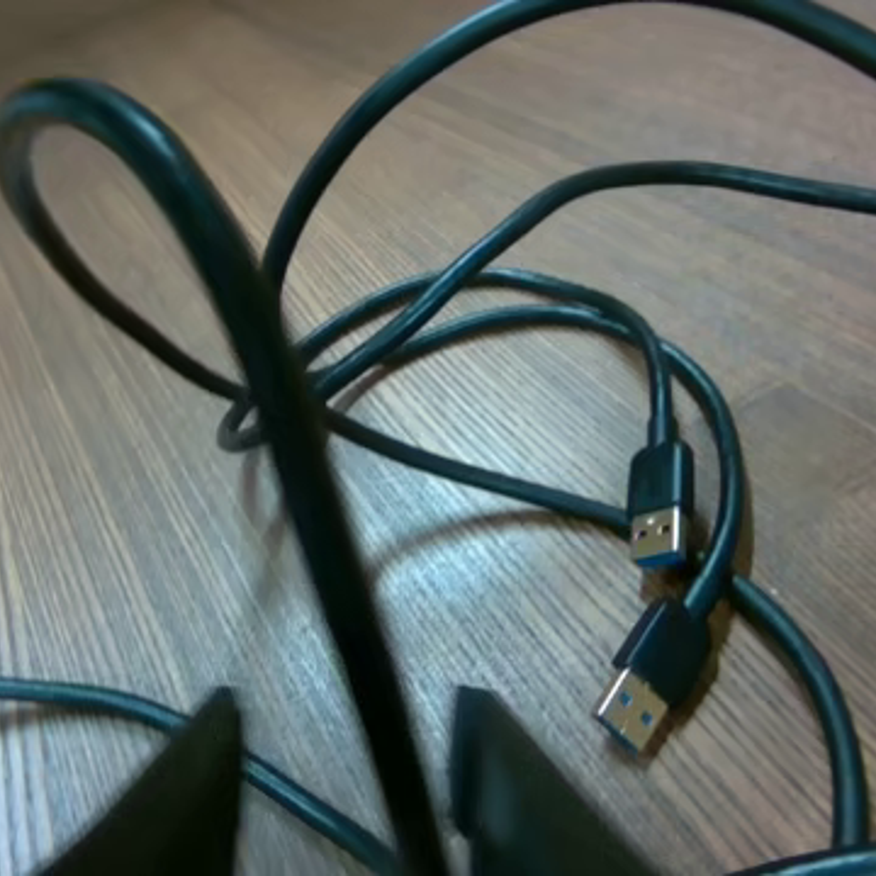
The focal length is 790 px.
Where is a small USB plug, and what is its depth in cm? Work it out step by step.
Location: (660, 507)
Opposite edges: (629, 504), (692, 504)
Size in the image = 692 - 629 = 63 px
True size ≈ 1.4 cm
Depth = focal length * true size / size in the image = 790 * 1.4 / 63 = 17.6 cm
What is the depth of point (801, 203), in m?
0.264
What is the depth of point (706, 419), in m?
0.218
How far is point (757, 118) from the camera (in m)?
0.321
